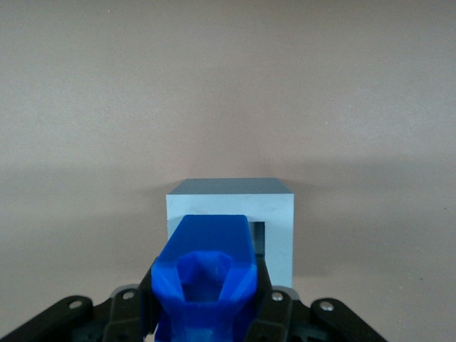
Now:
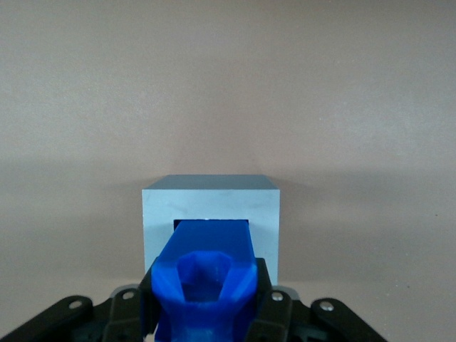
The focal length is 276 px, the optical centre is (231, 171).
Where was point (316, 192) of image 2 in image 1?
[326, 192]
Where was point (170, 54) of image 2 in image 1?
[180, 70]
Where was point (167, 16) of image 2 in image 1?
[176, 35]
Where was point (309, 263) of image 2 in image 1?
[323, 260]
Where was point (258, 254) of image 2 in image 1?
[275, 253]
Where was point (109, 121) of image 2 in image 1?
[127, 136]
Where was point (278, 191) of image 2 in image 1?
[292, 195]
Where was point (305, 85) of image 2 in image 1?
[310, 91]
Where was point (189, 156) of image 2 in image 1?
[203, 165]
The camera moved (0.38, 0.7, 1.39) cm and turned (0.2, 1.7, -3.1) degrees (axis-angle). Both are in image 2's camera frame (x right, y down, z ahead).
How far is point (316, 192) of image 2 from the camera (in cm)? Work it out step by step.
Match in image 1: (326, 192)
Lens distortion: small
With the camera's turn undone = (326, 192) rotated by (-0.2, -1.7, 3.1) degrees = (316, 198)
Disparity in y = 198 - 192 = 6 px, too small to triangulate
Estimated depth ≈ 26.0 cm
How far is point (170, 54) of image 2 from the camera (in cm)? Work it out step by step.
Match in image 1: (180, 70)
Lens distortion: small
With the camera's turn undone = (180, 70) rotated by (-0.2, -1.7, 3.1) degrees = (177, 68)
Disparity in y = 68 - 54 = 14 px
Pixels from centre = 68 - 171 = -103 px
Depth = (focal length × move down - pixels from centre × move ahead) / disparity = (276 × 0.7 - (-103) × 1.39) / 14 = (193.2 - (-143.17)) / 14 = 336.37 / 14 = 24.0 cm
